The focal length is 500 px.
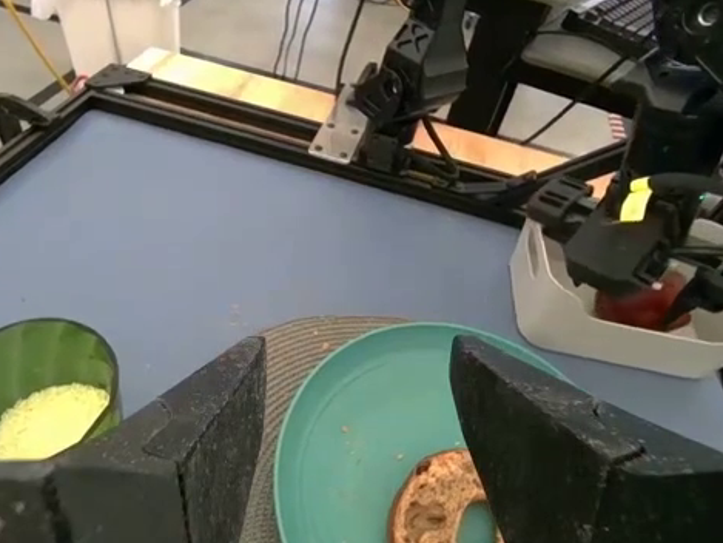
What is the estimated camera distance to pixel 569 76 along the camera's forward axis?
0.770 meters

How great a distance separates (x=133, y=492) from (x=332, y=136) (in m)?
0.575

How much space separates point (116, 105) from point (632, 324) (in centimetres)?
61.0

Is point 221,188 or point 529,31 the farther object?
point 529,31

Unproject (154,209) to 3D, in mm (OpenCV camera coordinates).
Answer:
(-213, -64, 497)

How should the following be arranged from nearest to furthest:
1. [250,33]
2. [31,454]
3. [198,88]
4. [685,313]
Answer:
[31,454] < [685,313] < [198,88] < [250,33]

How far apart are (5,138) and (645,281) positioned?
2.135 ft

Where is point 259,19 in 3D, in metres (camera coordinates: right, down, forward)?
(-0.570, -1.401, 2.738)

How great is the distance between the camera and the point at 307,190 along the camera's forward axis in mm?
560

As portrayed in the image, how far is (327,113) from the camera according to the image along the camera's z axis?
0.664 metres

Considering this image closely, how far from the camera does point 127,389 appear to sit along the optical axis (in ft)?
1.190

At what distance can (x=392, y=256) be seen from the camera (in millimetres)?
511

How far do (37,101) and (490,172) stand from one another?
2.135 m

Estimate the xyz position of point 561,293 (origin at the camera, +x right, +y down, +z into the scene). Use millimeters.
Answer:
(163, 18, 422)

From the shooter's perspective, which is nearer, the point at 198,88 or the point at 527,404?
the point at 527,404

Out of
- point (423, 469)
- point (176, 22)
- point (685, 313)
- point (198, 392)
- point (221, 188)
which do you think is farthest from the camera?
point (176, 22)

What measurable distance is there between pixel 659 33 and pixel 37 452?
442mm

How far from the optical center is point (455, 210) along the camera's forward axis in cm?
57.8

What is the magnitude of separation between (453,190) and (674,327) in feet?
0.821

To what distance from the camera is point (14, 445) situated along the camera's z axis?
26.6 centimetres

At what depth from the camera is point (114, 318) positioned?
40.3cm

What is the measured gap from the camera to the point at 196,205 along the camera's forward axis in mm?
512
